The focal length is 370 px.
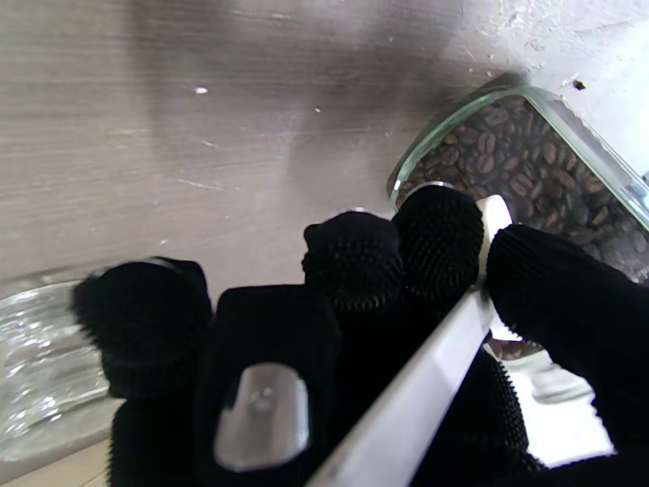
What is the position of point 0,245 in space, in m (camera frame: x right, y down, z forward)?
(-0.107, 0.001, 0.126)

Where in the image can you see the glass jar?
(545,169)

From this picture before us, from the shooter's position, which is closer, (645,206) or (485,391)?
(485,391)

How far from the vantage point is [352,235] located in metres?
0.074

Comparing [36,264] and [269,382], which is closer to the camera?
[269,382]

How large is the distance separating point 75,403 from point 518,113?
0.743 ft

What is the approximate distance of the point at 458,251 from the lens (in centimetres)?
7.7

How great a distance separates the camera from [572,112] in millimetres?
173

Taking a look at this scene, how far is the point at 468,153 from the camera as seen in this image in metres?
0.178

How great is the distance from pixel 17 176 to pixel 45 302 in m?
0.063

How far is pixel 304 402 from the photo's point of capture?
0.054 m

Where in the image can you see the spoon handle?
[418, 400]

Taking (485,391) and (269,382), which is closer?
(269,382)

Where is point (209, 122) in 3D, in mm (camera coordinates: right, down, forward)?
(-38, -40, 125)

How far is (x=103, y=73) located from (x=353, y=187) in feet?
0.433

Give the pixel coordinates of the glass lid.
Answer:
(11, 364)

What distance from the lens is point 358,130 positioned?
16.7cm

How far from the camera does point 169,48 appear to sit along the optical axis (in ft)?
0.326

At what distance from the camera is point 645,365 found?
0.180ft

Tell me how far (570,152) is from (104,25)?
173 millimetres
